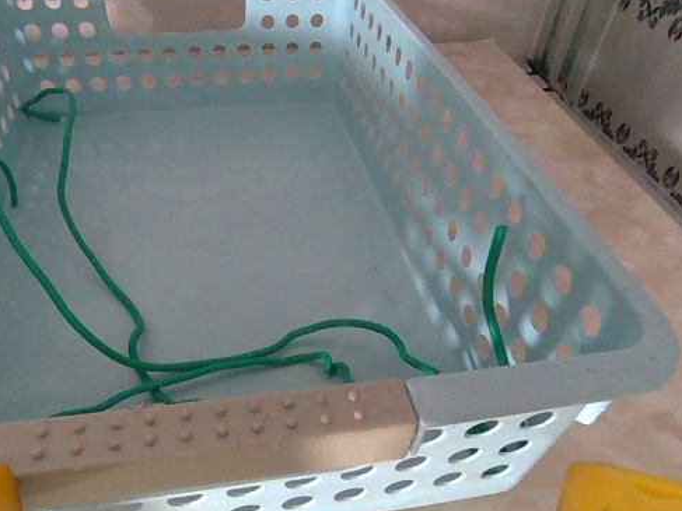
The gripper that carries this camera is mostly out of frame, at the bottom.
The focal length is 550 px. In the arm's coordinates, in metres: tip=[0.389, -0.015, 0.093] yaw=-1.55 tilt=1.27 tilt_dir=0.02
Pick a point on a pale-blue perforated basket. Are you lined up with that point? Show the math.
Pale-blue perforated basket: pixel (195, 427)
Going straight down, the gripper lands: below the picture
Gap right in the picture ~ -0.020 m
Gap up in the picture ~ 0.017 m
Picture right, in the arm's axes = (cos(yaw), sin(yaw)) = (cos(-1.55), sin(-1.55)) = (0.021, -1.000)
Picture up, in the arm's axes = (-sin(yaw), cos(yaw)) = (1.000, 0.021)
Move = gap right * picture right + gap up * picture up = -0.020 * (0.021, -1.000) + 0.017 * (1.000, 0.021) = (0.017, 0.020) m
Goal = tip + move = (0.389, -0.015) + (0.017, 0.020) = (0.406, 0.005) m
Distance to move = sqrt(0.017**2 + 0.020**2) = 0.026 m
Lined up (within 0.02 m)? 0.026 >= 0.02, so no
